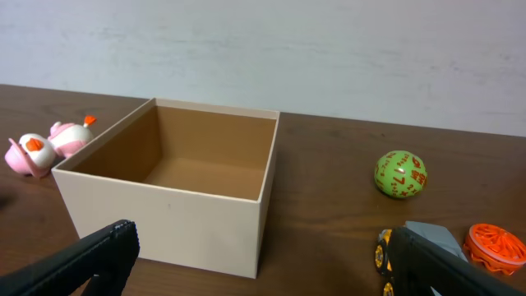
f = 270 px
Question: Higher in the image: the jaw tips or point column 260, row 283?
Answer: The jaw tips are higher in the image.

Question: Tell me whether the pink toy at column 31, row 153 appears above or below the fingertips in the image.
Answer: In the image, the pink toy at column 31, row 153 is above the fingertips.

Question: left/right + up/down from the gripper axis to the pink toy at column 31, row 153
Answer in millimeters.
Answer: Move 303 millimeters left and 81 millimeters down.

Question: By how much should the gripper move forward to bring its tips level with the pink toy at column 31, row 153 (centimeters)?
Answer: 23.9 centimeters ahead.

